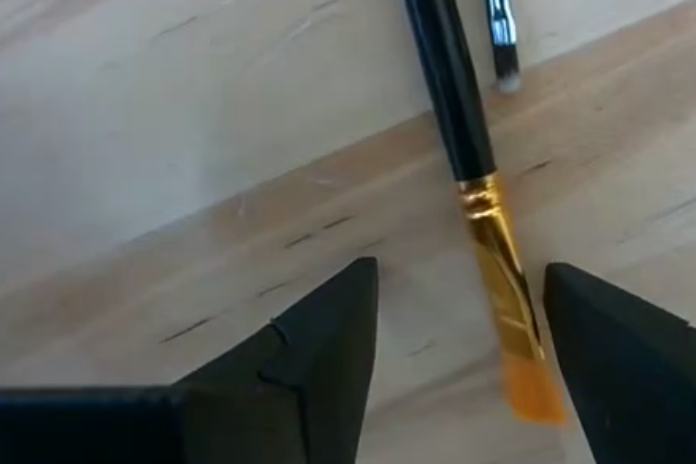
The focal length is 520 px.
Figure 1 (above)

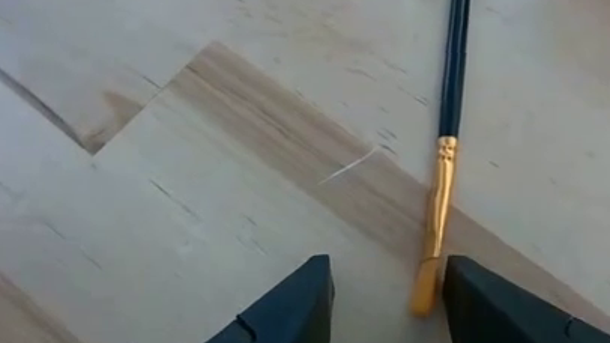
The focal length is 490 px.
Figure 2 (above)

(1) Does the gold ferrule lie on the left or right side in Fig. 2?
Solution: right
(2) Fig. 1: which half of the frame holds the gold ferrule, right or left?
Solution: right
